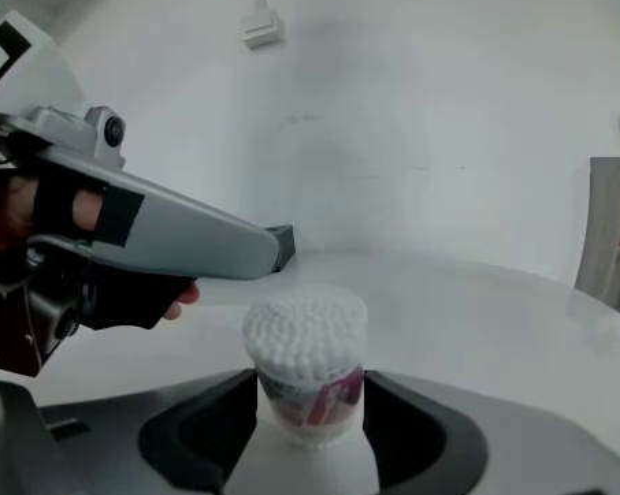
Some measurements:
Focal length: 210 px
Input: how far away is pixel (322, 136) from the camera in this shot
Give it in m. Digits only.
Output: 0.441
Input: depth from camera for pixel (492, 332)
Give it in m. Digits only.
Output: 0.166
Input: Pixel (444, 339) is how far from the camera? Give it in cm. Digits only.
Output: 17.3
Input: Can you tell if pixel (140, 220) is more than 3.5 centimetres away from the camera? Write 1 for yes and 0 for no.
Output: 1
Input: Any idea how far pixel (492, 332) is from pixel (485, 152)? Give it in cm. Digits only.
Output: 45.4
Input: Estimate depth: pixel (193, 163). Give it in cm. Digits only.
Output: 49.4
